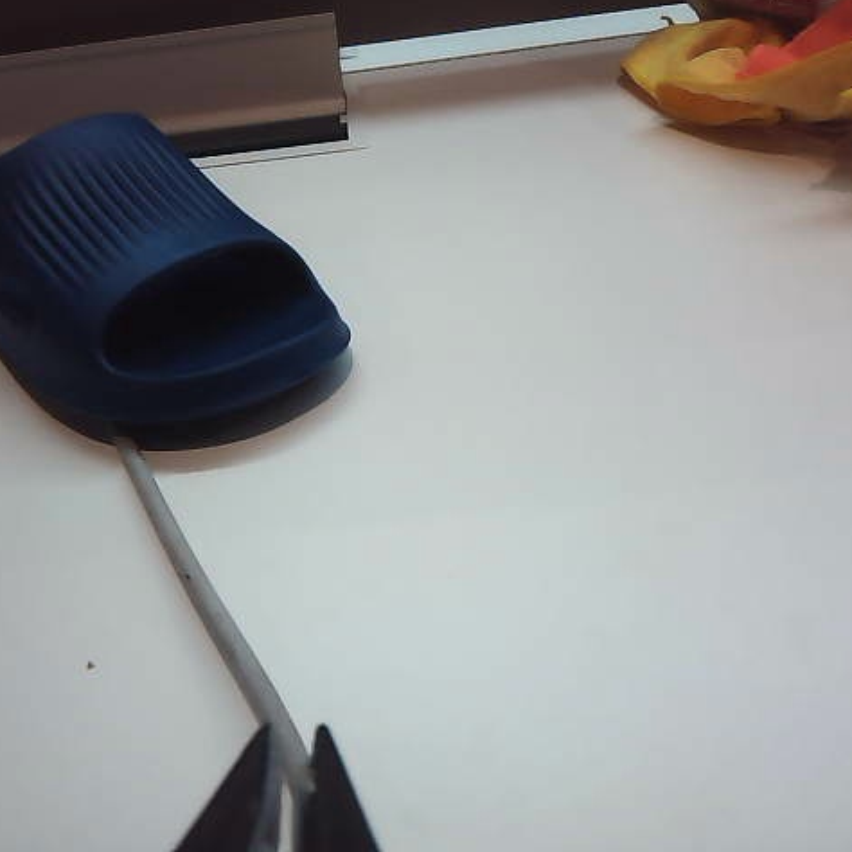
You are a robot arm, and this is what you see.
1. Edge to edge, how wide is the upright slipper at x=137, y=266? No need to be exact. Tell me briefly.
That'd be about 154 mm.
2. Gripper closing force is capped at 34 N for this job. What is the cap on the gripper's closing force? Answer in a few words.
34 N
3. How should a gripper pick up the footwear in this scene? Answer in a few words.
Pinch the edge of its opening gently
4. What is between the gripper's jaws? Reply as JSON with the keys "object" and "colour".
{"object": "thin rod", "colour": "grey"}
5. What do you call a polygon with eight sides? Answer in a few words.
An octagon
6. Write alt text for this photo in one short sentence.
A dark blue slide slipper sits on a white surface, with a thin grey rod running from it to a gripper's black jaws.
